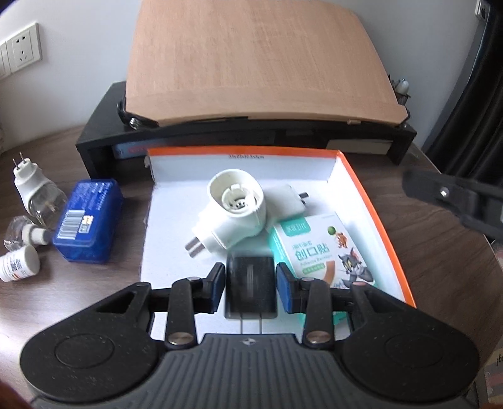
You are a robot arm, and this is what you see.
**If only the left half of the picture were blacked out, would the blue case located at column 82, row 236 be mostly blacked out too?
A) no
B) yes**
B)

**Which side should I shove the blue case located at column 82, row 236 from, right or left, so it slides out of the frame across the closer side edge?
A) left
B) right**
B)

